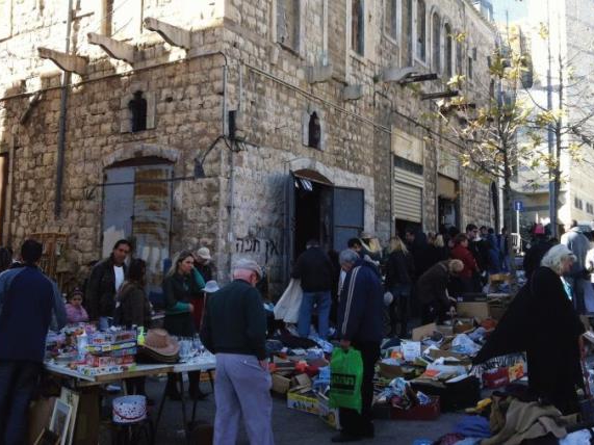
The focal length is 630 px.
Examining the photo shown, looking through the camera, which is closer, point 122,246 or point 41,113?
point 122,246

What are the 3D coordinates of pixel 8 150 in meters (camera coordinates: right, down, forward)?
(-6.24, -1.57, 13.80)

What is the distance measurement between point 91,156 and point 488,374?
867cm

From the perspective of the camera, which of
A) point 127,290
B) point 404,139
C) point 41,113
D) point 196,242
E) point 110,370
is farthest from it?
point 404,139

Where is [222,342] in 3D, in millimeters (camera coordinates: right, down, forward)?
(-523, 840, 4427)

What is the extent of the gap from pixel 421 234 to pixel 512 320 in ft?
25.3

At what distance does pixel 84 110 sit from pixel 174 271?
6.96 metres

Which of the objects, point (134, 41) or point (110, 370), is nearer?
point (110, 370)

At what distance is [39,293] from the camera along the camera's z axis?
4974mm

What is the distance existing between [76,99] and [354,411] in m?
9.72

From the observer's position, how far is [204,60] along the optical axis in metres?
10.9

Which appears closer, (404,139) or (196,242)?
(196,242)

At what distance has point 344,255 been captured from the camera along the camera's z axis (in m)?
6.40

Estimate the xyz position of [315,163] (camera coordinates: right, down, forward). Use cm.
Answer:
(38, -120, 1288)

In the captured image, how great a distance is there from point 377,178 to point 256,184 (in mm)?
5009

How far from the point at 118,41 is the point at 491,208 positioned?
16.6 metres

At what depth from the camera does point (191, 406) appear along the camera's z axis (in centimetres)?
661

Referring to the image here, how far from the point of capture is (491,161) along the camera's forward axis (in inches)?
594

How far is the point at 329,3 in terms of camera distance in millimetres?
13780

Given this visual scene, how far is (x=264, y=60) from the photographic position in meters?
11.7

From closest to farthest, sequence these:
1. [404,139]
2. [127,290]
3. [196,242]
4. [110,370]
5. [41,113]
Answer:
[110,370]
[127,290]
[196,242]
[41,113]
[404,139]

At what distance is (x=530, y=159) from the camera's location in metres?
15.2

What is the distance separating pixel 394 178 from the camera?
16.3 m
